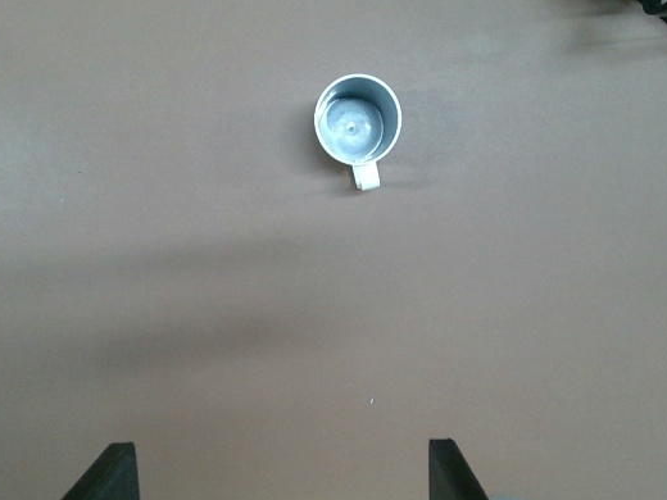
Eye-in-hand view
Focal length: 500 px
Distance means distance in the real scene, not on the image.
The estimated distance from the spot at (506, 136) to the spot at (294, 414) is 16 inches.
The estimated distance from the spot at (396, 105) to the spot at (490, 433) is 17 inches.
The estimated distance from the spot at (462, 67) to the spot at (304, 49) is 7 inches.
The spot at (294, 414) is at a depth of 24 inches.
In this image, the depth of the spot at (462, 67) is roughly 22 inches.
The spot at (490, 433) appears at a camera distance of 25 inches.
